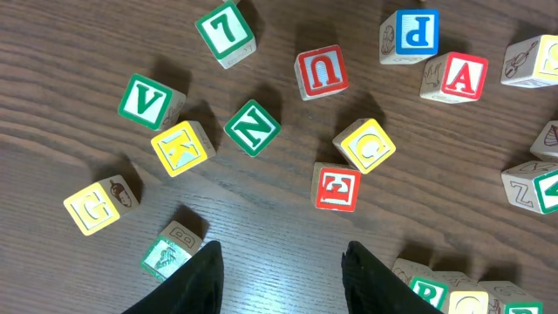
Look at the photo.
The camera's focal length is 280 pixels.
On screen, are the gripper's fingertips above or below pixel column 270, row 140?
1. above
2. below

2

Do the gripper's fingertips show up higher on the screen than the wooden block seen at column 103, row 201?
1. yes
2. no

2

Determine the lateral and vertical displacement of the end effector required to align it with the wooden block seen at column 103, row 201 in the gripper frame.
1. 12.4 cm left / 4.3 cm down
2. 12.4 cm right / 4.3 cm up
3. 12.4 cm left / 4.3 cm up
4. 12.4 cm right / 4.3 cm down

1

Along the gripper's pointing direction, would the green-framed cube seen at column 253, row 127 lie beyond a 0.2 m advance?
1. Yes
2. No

2

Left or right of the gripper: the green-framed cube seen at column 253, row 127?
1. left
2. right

1

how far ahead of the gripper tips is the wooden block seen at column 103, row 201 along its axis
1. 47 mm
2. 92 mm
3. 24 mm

2

